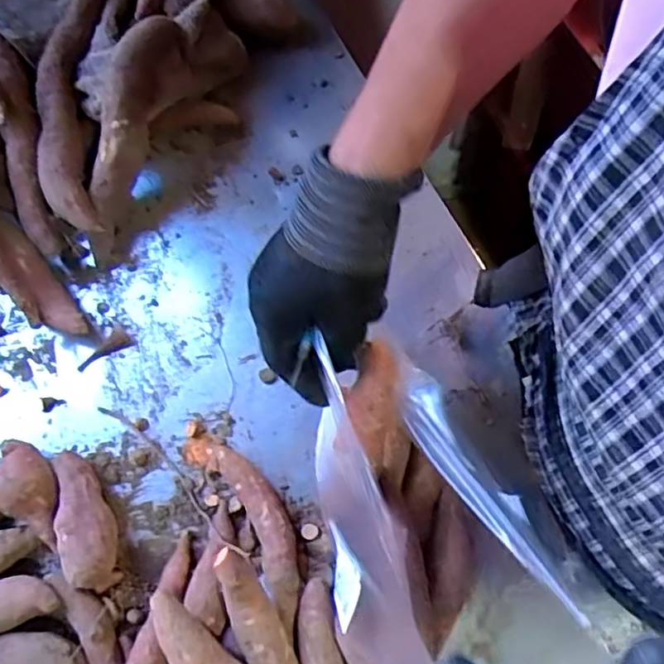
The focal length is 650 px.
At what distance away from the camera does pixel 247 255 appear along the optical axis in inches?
20.92

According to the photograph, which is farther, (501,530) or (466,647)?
(466,647)

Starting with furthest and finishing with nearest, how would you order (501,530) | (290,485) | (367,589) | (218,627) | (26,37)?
1. (26,37)
2. (290,485)
3. (218,627)
4. (367,589)
5. (501,530)

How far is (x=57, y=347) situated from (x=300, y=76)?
1.041 feet

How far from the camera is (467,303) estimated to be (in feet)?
1.69

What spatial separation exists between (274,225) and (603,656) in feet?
1.30

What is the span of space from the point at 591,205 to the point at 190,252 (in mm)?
356

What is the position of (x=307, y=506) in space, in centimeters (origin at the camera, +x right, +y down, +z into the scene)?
(-1.8, 12.6, 46.7)

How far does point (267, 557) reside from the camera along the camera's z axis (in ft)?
1.42

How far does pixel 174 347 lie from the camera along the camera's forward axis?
513 millimetres

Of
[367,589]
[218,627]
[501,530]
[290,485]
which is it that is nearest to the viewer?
[501,530]

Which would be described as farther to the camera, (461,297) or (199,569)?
(461,297)

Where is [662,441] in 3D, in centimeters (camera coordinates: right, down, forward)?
(13.4, 4.5, 26.2)

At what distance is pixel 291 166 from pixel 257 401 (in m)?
0.21

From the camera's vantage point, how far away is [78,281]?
535mm

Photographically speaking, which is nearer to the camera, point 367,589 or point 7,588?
point 367,589

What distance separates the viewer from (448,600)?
41.3 centimetres

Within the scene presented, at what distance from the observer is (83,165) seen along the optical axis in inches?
20.32

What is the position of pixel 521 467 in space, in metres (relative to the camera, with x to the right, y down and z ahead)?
(0.138, 0.099, 0.472)

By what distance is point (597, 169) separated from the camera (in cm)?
25.0

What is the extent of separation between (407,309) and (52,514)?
301 mm

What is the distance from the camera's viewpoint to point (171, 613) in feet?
1.28

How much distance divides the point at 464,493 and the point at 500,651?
16.3cm
